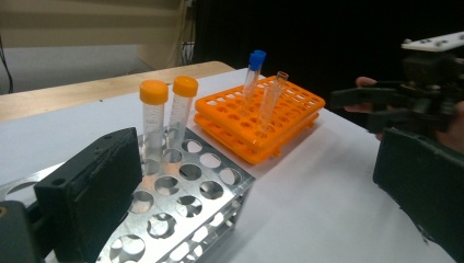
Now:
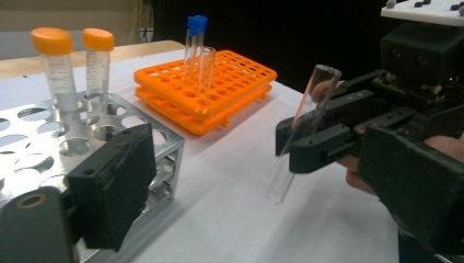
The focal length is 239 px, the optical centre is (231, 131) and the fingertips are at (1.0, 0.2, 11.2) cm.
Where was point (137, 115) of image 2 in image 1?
[211, 152]
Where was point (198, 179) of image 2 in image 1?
[255, 209]
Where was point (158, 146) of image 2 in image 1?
[232, 185]
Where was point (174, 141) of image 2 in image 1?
[247, 181]
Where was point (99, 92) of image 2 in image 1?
[176, 128]
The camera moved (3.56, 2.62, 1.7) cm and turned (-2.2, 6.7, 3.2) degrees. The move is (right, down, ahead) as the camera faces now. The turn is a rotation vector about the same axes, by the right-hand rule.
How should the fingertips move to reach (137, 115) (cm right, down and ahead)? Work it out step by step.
Match in image 1: (211, 152)
Lens distortion: small
Corrected for the turn = (211, 152) rotated by (2.2, -6.7, -3.2) degrees = (184, 145)
Disparity in x = 184 − 137 = 47 px
Pixels from centre = 184 − 231 = -47 px
Depth = (focal length × move right − pixels from centre × move ahead) ÷ disparity = (239 × 3.56 − (-47) × 1.7) ÷ 47 = (850.84 − (-79.9)) ÷ 47 = 930.74 ÷ 47 = 19.8 cm
Right of the camera = (x − centre x) × depth ÷ focal length = (137 − 231) × 19.8 ÷ 239 = -7.8 cm
Down from the camera = (y − centre y) × depth ÷ focal length = (115 − 131) × 19.8 ÷ 239 = -1.3 cm
Offset = (right, down, depth) − fingertips = (-7.8, -1.3, 19.8) − (1.0, 0.2, 11.2) = (-8.8, -1.5, 8.6) cm
Is that point where the fingertips would close? no
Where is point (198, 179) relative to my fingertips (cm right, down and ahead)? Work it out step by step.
Match in image 1: (255, 209)
Lens distortion: small
Corrected for the turn = (255, 209) rotated by (2.2, -6.7, -3.2) degrees = (231, 198)
Disparity in x = 231 − 198 = 33 px
Pixels from centre = 231 − 231 = 0 px
Depth = (focal length × move right − pixels from centre × move ahead) ÷ disparity = (239 × 3.56 − 0 × 1.7) ÷ 33 = (850.84 − 0) ÷ 33 = 850.84 ÷ 33 = 25.8 cm
Right of the camera = (x − centre x) × depth ÷ focal length = (198 − 231) × 25.8 ÷ 239 = -3.6 cm
Down from the camera = (y − centre y) × depth ÷ focal length = (179 − 131) × 25.8 ÷ 239 = 5.2 cm
Offset = (right, down, depth) − fingertips = (-3.6, 5.2, 25.8) − (1.0, 0.2, 11.2) = (-4.6, 5.0, 14.6) cm
Is that point where the fingertips would close? no
